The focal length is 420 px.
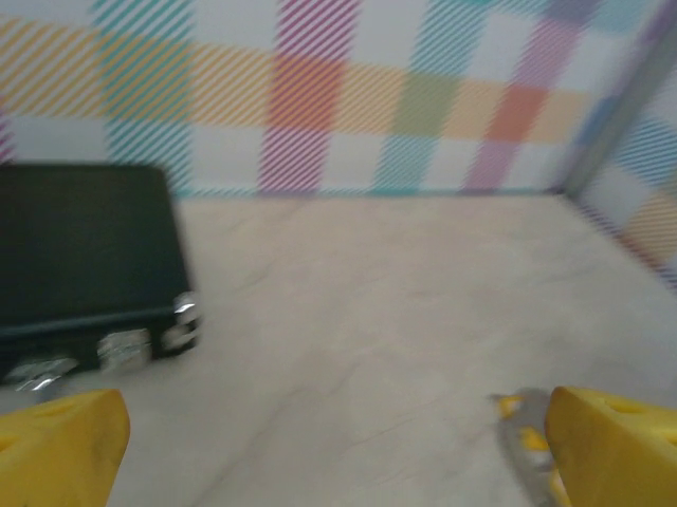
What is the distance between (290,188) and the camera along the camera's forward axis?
0.581 m

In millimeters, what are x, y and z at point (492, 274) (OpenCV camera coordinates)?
(201, 24, 521)

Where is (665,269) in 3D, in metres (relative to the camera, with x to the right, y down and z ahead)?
(0.548, 0.025, 0.676)

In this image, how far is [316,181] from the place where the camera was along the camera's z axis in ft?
1.932

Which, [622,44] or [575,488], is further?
[622,44]

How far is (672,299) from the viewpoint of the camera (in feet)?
1.889

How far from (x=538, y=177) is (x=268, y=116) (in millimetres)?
533

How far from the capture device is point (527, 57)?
1.910ft

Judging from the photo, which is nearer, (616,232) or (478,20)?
(478,20)

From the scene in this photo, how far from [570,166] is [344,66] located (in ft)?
1.717

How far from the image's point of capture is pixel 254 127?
1.657ft

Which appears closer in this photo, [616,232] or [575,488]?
[575,488]

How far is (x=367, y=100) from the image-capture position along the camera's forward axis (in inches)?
21.12

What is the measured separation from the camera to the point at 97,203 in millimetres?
352

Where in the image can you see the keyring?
[526, 433]

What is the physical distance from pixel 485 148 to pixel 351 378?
1.559 feet

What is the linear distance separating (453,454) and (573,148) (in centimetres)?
64.9

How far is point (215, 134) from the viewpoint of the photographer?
492mm
